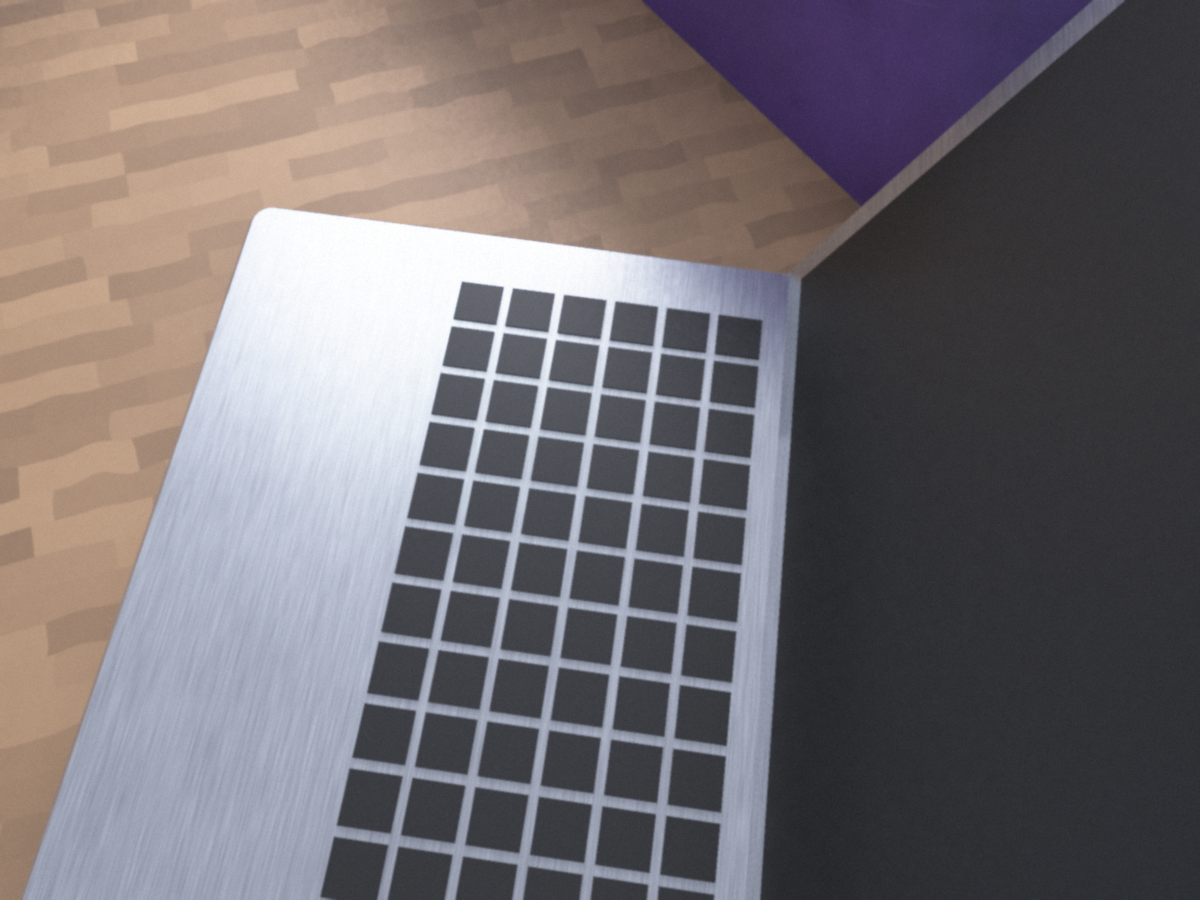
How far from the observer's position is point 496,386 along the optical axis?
32.2cm

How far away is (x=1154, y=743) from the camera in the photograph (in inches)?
6.20

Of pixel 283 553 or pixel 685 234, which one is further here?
pixel 685 234

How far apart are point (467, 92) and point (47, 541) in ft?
0.78

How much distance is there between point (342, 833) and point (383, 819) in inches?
0.49

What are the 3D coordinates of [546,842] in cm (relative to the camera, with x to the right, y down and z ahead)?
(-1.6, 11.4, 26.7)

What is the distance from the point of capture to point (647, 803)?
0.27 metres

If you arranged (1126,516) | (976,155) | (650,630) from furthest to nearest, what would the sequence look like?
(650,630) → (976,155) → (1126,516)

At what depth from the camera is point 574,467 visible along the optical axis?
311mm

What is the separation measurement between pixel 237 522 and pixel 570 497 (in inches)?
4.32

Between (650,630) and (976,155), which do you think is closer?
(976,155)

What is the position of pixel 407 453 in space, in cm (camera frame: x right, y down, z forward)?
(-6.5, 0.1, 31.3)

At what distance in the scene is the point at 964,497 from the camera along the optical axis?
219 millimetres

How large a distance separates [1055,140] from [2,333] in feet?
1.16

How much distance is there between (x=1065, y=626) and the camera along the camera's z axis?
18.2 centimetres

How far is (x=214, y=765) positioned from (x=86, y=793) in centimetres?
3.7

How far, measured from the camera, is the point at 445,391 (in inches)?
12.63

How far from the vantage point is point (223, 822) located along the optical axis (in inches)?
10.57

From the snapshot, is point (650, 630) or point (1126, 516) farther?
point (650, 630)

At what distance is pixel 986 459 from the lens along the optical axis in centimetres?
21.5

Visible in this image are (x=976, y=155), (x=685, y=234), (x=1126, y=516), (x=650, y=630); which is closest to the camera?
(x=1126, y=516)

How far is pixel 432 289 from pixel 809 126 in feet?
0.54

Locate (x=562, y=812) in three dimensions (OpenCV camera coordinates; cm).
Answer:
(-1.1, 10.7, 27.0)
